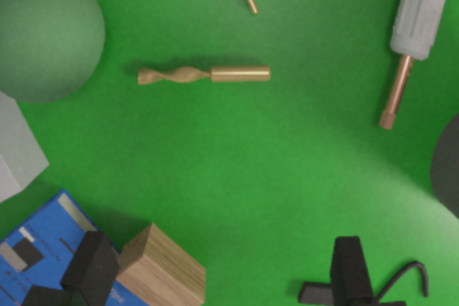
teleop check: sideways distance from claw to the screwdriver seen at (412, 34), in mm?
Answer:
Right 97 mm
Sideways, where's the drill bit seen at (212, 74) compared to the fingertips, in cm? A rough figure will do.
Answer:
Left 1 cm
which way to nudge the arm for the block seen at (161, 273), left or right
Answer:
Left
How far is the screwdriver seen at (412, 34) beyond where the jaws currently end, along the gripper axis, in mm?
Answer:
92 mm
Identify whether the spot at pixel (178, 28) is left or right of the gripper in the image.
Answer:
Left
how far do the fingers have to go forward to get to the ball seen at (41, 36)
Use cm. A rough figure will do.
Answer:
3 cm
